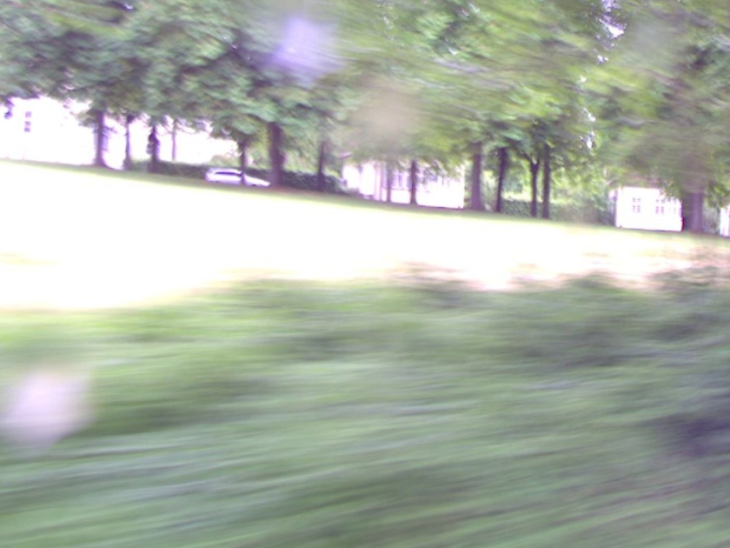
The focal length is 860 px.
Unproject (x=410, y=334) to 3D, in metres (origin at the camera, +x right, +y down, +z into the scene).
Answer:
(0.34, 0.41, 6.15)

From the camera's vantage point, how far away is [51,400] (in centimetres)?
429

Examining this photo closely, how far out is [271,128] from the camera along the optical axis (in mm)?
39516

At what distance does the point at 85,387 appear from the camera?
13.2ft

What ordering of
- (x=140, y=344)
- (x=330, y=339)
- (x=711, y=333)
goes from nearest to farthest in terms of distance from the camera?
1. (x=140, y=344)
2. (x=330, y=339)
3. (x=711, y=333)

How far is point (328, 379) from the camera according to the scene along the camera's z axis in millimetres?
4593

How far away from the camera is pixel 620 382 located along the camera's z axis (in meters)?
5.72

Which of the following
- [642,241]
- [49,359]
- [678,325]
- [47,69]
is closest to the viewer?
[49,359]

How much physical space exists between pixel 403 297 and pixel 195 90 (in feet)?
96.5

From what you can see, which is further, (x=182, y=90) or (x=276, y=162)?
(x=276, y=162)

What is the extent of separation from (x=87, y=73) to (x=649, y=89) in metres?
32.4

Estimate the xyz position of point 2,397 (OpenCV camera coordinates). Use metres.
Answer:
(-1.50, 0.50, 3.88)

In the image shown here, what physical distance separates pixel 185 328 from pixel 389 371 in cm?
130

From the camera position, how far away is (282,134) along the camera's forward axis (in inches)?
1561

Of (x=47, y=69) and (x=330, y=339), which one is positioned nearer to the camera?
(x=330, y=339)

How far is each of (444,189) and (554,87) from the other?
188ft

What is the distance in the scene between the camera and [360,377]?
4963 mm

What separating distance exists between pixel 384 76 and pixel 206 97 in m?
27.3

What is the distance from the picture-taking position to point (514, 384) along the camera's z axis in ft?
18.4

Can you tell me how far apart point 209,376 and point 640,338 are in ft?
11.6

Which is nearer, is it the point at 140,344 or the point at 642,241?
the point at 140,344

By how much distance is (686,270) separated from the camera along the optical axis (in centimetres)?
900

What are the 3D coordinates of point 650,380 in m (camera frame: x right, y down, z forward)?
(1.94, 0.70, 5.67)
